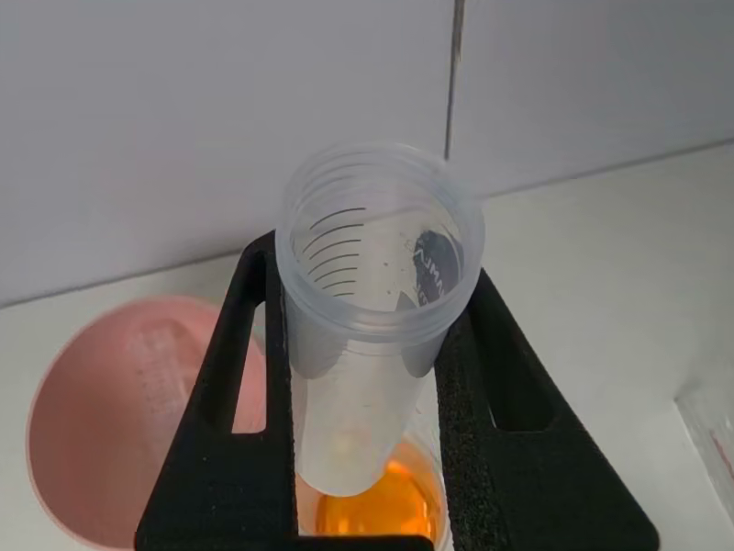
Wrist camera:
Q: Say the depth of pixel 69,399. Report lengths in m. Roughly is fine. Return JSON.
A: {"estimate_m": 0.36}
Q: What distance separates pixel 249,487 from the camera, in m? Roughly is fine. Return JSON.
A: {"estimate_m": 0.07}
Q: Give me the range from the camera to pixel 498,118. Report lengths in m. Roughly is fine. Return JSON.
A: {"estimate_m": 0.39}
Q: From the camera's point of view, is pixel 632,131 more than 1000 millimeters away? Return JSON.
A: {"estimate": false}
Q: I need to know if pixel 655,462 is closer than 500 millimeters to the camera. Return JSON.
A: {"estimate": true}
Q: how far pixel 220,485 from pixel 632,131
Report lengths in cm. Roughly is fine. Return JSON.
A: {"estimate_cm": 43}
